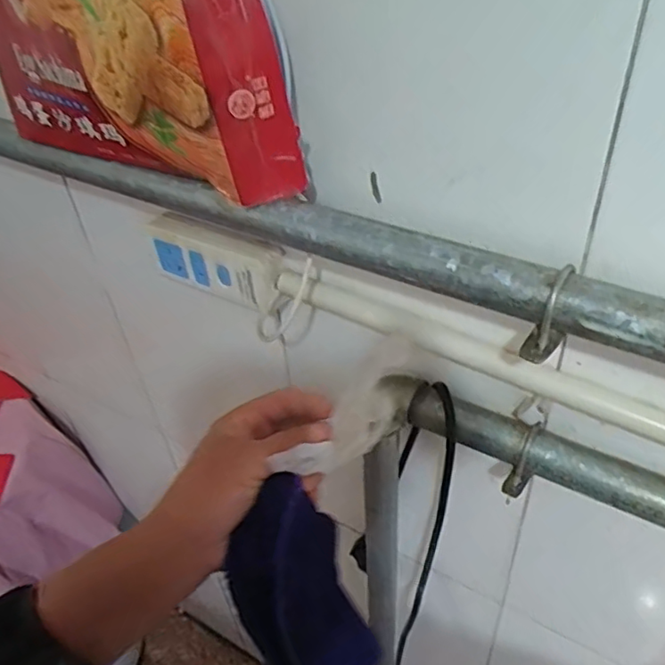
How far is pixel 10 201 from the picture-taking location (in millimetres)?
793

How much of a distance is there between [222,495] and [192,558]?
0.127ft

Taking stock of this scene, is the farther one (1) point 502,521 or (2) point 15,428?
(2) point 15,428

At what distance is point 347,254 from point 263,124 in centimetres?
9.3

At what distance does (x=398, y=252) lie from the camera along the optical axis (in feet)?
1.20

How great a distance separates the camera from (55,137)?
48.8 cm

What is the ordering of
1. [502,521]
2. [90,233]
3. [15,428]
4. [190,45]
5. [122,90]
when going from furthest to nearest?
[15,428]
[90,233]
[502,521]
[122,90]
[190,45]

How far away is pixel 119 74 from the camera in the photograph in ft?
1.26

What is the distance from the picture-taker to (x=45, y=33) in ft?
1.34

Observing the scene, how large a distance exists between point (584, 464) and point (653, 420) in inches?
2.13

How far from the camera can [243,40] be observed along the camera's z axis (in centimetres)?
34.4

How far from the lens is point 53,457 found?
3.308ft

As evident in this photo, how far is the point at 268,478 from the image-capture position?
1.136ft

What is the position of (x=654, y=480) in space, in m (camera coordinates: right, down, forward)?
(0.215, 0.099, 0.387)

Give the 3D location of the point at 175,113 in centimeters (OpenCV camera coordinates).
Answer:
(-9.4, -13.2, 38.0)

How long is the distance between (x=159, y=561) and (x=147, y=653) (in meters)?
1.17

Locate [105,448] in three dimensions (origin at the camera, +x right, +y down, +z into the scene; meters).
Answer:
(-0.369, 0.192, 1.018)

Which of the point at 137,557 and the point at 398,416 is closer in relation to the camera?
the point at 137,557

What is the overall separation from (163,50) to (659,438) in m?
0.39

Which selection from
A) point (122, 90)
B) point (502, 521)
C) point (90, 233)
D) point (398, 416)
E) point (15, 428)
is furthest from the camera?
point (15, 428)

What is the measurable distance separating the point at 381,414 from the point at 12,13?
1.156ft

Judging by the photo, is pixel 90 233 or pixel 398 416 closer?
pixel 398 416

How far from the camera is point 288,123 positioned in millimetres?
385
